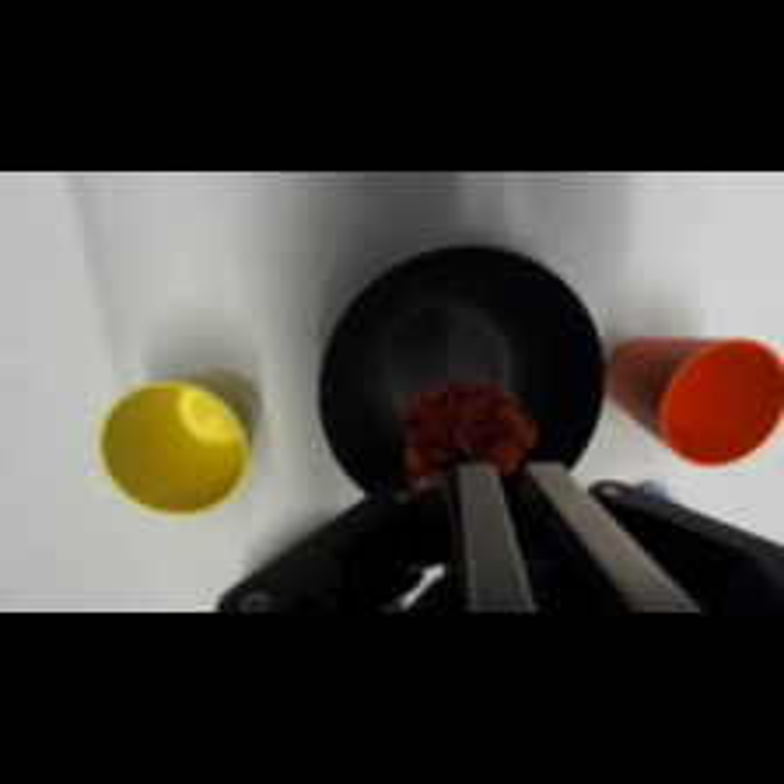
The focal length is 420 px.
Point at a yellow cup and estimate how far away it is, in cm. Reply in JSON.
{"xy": [180, 446], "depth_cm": 29.2}
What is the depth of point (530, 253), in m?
0.298
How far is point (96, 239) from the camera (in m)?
0.274
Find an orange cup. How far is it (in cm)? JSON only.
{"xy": [715, 404], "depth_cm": 29.2}
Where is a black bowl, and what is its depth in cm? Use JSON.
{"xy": [498, 316], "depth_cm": 29.6}
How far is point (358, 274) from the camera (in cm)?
29.2
